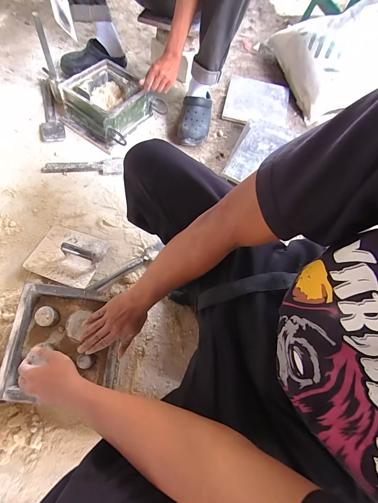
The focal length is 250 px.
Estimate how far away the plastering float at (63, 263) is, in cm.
72.1
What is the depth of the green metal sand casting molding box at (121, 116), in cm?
90.5
